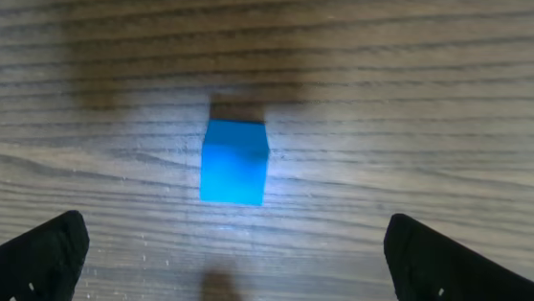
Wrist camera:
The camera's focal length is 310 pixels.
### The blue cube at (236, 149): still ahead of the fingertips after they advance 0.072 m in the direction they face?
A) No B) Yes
A

